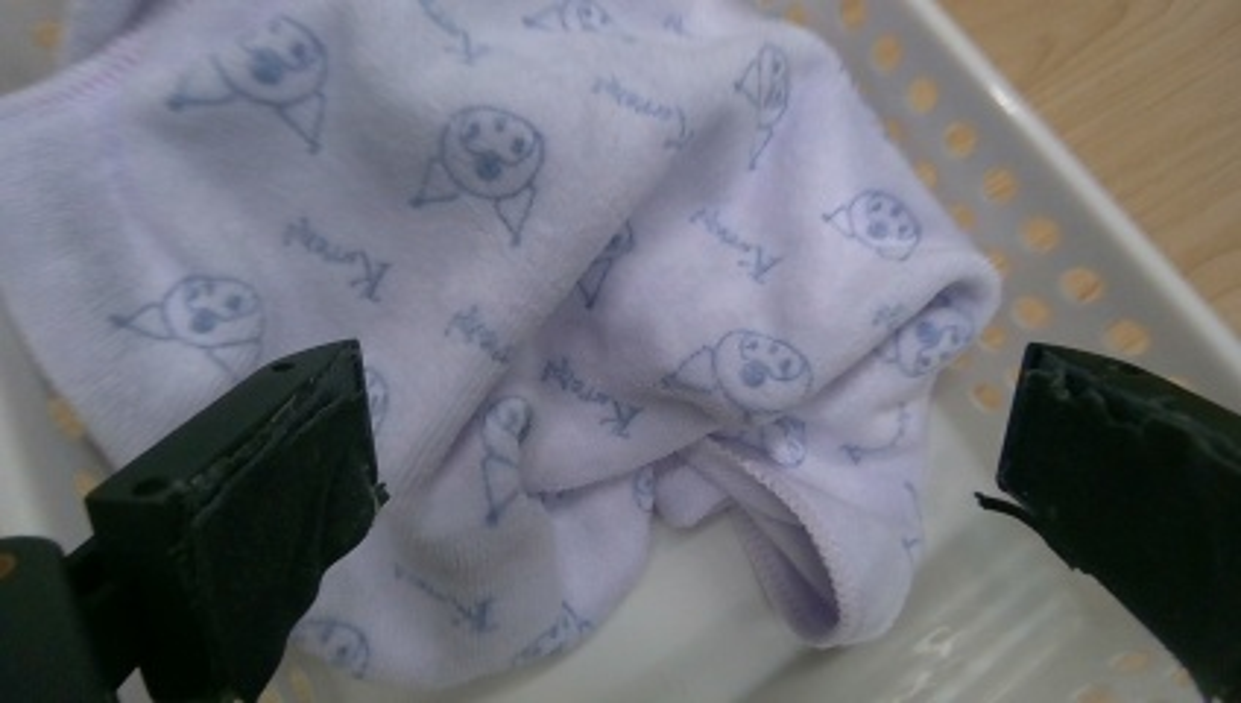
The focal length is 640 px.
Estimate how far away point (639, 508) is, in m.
0.166
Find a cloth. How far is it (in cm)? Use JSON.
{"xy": [630, 335], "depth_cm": 14.5}
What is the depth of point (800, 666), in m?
0.176
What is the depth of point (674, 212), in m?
0.154
